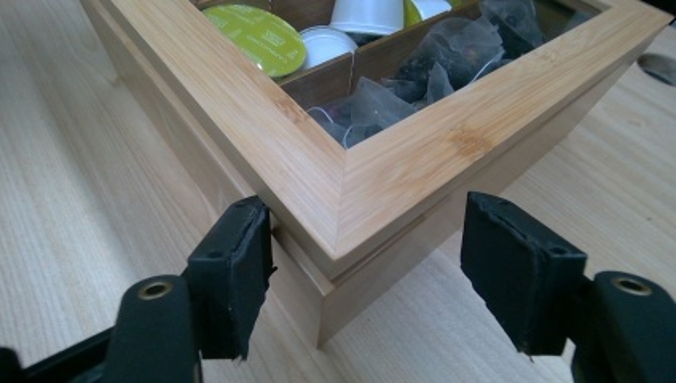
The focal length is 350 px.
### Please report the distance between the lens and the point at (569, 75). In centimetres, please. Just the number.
13.3

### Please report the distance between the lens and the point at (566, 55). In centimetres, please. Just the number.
14.7

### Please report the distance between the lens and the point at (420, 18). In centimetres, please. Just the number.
20.0

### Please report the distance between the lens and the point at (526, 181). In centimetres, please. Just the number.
22.0

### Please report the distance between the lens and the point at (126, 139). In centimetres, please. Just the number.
21.0

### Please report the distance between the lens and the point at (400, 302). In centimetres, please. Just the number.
17.0

